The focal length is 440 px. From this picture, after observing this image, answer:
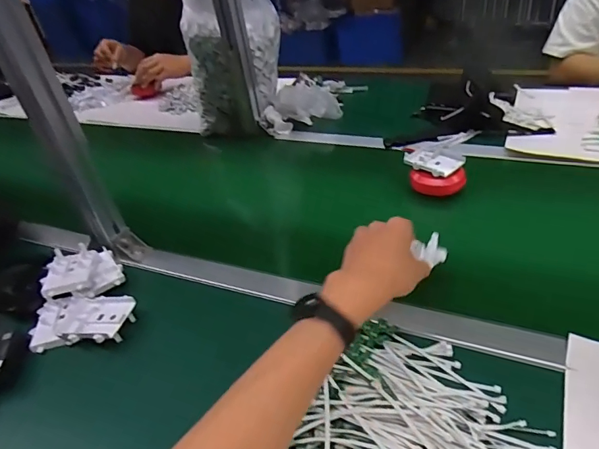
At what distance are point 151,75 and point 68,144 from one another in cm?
71.3

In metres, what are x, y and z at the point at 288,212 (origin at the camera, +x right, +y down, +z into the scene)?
(-0.025, -0.030, 1.098)

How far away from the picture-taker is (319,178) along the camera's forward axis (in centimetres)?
103.5

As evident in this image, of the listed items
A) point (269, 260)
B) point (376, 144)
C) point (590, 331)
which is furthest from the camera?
point (269, 260)

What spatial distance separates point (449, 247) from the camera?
744mm

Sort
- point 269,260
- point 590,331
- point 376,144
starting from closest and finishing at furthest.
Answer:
point 590,331
point 376,144
point 269,260

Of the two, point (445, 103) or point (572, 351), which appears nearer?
point (572, 351)

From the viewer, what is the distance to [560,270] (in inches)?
27.27

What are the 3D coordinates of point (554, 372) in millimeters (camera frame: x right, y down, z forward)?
(262, 152, 442)

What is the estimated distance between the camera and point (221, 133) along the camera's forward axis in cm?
101.7

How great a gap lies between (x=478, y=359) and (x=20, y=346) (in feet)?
1.766

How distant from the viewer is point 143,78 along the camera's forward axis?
122.7 cm

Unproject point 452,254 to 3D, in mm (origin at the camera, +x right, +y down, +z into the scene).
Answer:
(261, 51, 744)

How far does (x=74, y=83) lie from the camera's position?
4.414 ft

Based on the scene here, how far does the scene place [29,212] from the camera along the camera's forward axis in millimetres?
826

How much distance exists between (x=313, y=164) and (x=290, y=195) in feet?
0.332

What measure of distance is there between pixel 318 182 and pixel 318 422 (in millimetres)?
686

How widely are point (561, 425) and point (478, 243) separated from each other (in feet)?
1.227

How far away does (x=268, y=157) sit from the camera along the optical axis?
3.429 feet

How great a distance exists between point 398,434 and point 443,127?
662 millimetres

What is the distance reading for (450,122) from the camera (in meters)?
0.893

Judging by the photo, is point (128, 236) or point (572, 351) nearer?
point (572, 351)

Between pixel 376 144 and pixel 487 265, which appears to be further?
pixel 376 144
